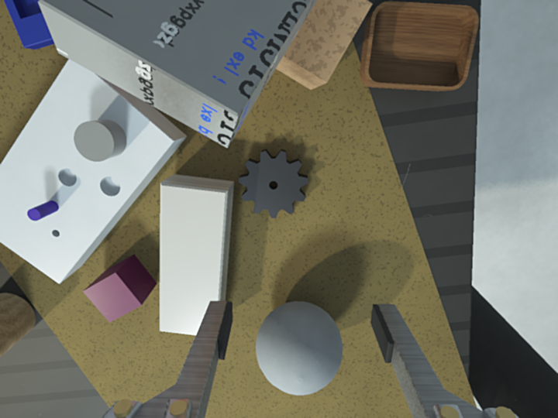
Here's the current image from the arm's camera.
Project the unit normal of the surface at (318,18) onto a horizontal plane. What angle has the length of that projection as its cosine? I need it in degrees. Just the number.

90

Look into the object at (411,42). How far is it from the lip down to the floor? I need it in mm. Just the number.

15

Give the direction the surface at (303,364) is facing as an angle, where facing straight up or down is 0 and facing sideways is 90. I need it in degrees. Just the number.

21

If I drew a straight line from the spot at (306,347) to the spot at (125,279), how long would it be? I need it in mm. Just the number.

143

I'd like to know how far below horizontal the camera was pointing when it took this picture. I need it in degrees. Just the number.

72

